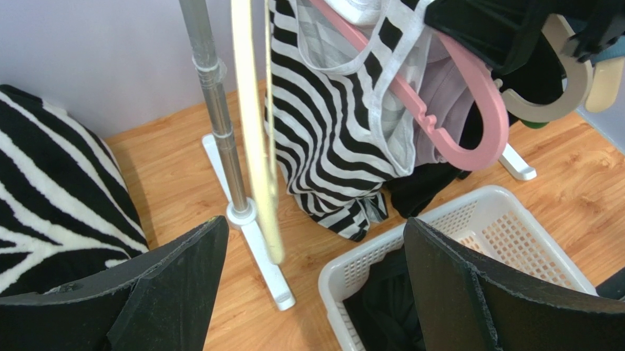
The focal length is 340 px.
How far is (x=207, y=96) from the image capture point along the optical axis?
1.153 feet

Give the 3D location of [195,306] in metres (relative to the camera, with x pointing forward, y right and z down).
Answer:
(0.110, -0.038, 0.043)

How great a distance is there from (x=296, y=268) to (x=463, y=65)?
0.451 m

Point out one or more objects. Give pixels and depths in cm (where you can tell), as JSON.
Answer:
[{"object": "rack post", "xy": [217, 109], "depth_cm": 37.0}, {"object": "cream hanger", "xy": [253, 125]}]

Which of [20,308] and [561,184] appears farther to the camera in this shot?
[561,184]

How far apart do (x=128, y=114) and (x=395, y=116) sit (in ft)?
1.981

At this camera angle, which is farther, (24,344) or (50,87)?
(50,87)

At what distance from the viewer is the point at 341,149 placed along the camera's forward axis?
36.3 cm

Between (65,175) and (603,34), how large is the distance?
1.871 ft

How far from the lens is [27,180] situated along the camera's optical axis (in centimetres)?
41.9

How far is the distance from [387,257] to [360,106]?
0.922 feet

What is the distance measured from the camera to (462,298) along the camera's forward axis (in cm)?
8.8

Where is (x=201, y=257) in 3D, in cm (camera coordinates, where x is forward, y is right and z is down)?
(11.5, -3.8, 2.8)

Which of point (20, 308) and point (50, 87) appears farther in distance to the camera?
point (50, 87)

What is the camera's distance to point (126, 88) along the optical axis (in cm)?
65.3

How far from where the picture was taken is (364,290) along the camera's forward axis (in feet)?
1.669

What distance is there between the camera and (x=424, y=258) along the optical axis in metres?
0.119

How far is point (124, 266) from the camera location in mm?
91
